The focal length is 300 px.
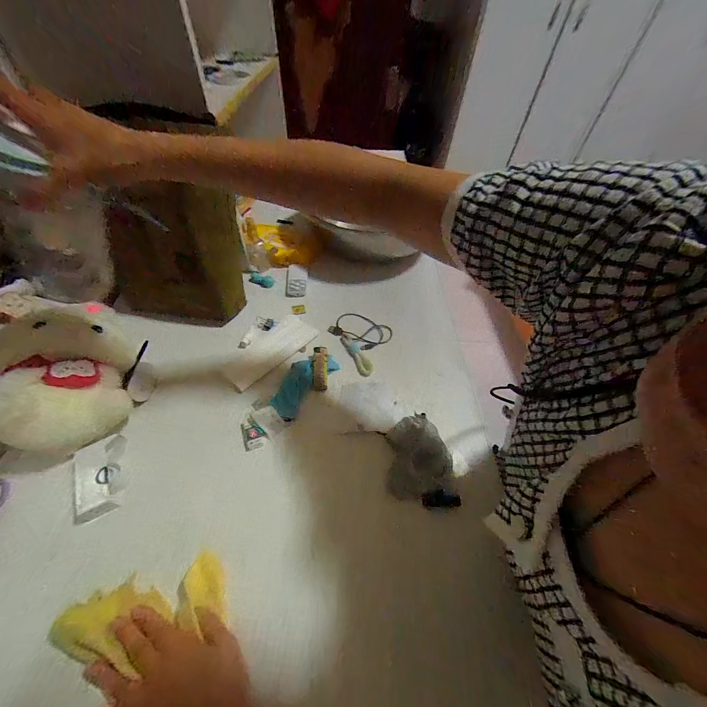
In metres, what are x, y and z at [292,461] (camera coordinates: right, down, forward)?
(-0.087, 0.155, 0.428)

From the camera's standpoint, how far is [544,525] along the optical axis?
8.39 inches

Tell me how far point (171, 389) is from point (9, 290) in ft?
1.01

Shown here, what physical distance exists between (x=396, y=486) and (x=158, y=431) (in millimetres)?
350

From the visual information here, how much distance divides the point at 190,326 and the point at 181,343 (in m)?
0.05

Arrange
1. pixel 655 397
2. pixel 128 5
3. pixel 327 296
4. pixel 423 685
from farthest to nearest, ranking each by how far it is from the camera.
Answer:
pixel 327 296 > pixel 128 5 > pixel 423 685 > pixel 655 397

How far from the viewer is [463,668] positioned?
0.909ft

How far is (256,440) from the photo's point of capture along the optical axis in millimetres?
438

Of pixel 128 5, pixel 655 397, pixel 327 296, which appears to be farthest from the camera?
pixel 327 296

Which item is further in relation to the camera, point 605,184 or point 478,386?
point 478,386

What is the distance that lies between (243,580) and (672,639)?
0.36 meters

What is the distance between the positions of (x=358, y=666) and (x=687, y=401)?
349 mm

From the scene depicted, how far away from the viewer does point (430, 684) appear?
0.27 metres

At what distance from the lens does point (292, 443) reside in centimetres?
43.9

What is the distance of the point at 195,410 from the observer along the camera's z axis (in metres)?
0.47

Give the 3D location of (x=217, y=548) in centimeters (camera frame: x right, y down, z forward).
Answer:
(-16.4, 23.4, 35.8)

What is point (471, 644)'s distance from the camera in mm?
291

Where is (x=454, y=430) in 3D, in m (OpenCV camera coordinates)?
(0.155, 0.118, 0.456)

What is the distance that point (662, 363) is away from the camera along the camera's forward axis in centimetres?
16.0

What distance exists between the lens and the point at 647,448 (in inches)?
6.50

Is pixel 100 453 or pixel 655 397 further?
pixel 100 453

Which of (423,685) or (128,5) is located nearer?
(423,685)

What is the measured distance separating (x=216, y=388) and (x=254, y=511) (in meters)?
0.21
